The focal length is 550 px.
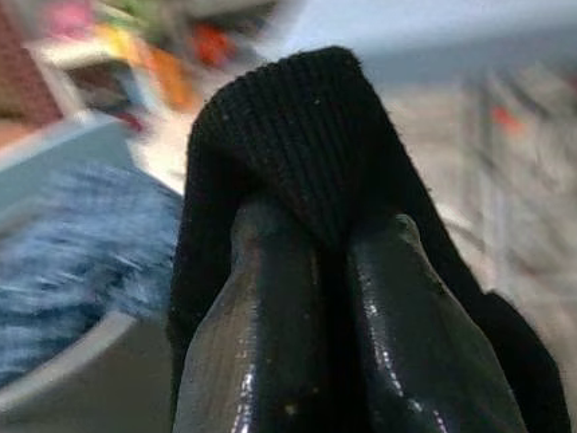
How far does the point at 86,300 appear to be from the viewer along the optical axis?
48.6 centimetres

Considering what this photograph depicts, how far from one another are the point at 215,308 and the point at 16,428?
0.439 meters

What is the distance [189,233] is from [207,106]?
0.083 ft

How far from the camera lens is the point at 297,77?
85mm

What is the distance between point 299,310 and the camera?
0.208 ft

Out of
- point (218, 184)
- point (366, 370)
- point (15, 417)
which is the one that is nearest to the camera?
point (366, 370)

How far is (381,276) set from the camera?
67mm

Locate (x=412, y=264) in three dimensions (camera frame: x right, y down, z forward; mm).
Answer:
(15, 6, 69)

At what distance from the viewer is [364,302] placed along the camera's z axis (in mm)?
66

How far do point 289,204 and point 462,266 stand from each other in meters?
0.040

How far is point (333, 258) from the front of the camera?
0.248ft

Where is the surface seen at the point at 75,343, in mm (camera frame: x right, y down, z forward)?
(-178, 106, 457)

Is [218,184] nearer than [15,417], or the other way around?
[218,184]

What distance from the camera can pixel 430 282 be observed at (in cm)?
6.7

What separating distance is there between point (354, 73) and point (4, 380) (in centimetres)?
46.7

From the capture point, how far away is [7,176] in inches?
26.54

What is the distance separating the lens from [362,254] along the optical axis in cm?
7.2

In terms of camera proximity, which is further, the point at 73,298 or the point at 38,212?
the point at 38,212

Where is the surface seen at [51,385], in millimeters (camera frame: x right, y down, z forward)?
(-181, 129, 419)

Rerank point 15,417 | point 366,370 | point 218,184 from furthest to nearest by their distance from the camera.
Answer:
point 15,417, point 218,184, point 366,370

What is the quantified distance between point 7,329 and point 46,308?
40mm

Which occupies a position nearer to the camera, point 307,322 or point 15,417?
point 307,322
